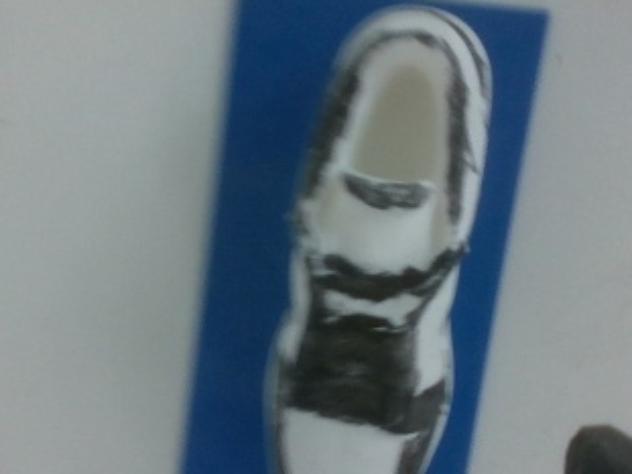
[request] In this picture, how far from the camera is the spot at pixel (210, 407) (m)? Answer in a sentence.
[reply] The estimated depth of the spot at pixel (210, 407) from the camera is 0.315 m.
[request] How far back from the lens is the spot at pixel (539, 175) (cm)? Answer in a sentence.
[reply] The camera is separated from the spot at pixel (539, 175) by 30.0 cm.
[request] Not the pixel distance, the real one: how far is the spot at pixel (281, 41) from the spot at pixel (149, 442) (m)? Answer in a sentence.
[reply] Between the spot at pixel (281, 41) and the spot at pixel (149, 442), the distance is 0.147 m.
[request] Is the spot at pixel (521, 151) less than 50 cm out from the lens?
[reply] yes
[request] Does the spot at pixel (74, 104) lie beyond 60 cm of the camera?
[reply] no
